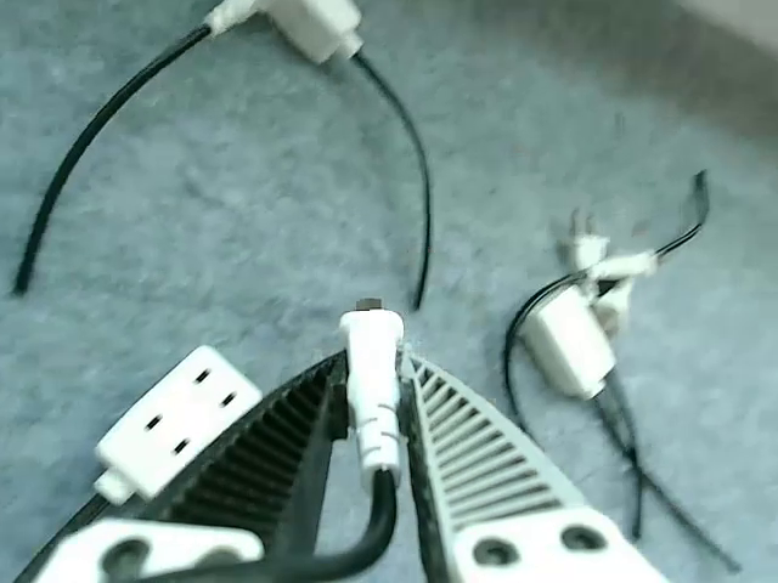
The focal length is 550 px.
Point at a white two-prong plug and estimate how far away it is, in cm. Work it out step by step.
Location: (371, 389)
Edges: (348, 398), (399, 392)
Apparent span = √((399 − 348)² + (398 − 392)²) = 51 px
Real span ≈ 1.1 cm
Depth = focal length × real span ÷ apparent span = 550 × 1.1 ÷ 51 = 11.9 cm
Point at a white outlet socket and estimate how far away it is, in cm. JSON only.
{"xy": [176, 419], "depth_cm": 18.2}
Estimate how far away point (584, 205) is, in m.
0.317
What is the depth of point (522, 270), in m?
0.286
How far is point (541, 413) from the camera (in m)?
0.272
